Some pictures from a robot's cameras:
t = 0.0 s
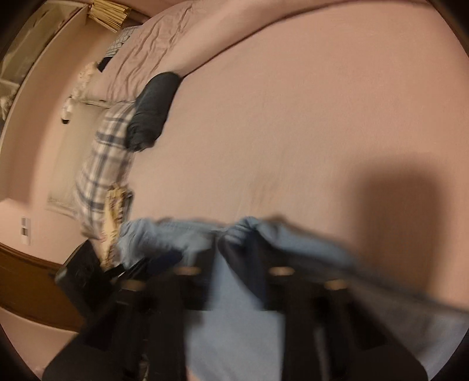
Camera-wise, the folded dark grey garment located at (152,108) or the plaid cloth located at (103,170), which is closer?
the folded dark grey garment

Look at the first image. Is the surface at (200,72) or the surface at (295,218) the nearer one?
the surface at (295,218)

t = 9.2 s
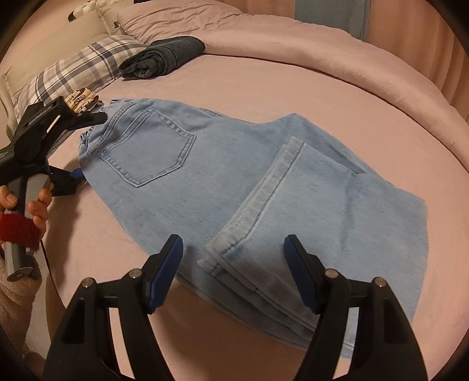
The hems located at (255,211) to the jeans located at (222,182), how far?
4.2 cm

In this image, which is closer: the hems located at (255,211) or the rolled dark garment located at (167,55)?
the hems

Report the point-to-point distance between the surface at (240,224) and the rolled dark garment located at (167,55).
45.6 cm

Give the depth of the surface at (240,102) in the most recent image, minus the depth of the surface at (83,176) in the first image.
-30.6 cm

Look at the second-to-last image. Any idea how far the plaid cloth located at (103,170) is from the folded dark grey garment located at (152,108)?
36.0 cm

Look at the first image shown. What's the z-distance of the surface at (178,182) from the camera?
25.4 cm

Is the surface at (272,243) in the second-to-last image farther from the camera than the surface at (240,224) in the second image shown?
no

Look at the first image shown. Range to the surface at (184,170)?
25.1 cm

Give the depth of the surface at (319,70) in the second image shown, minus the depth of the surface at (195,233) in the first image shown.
16.2 cm

